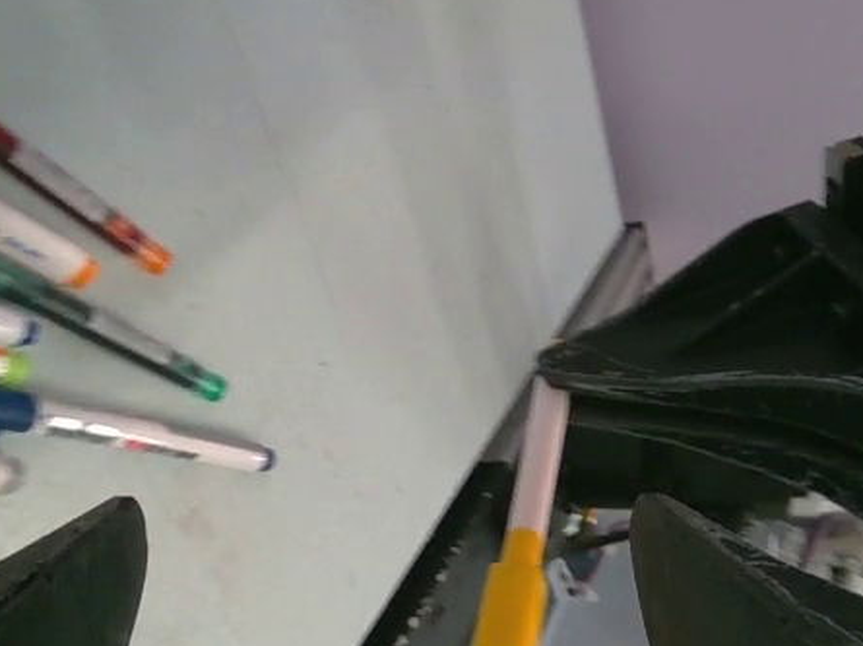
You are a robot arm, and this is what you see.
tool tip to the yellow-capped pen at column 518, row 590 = 66 millimetres
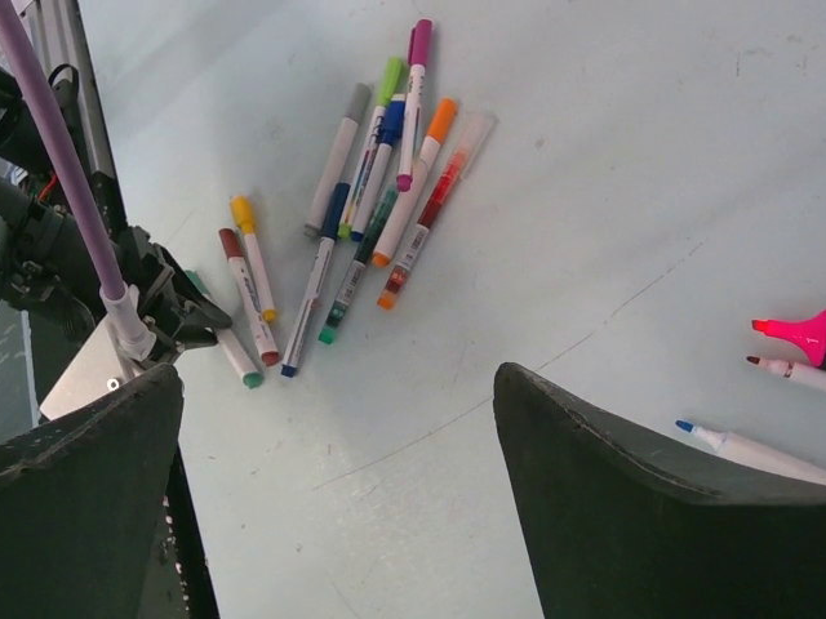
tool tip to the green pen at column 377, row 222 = 238 millimetres
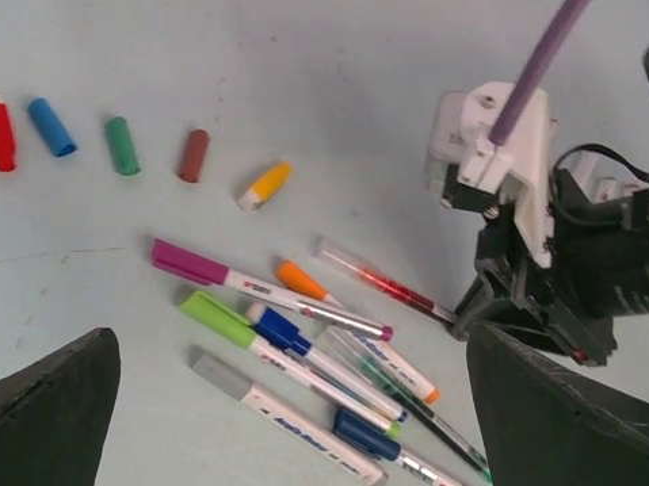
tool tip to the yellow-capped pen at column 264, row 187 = 202 millimetres
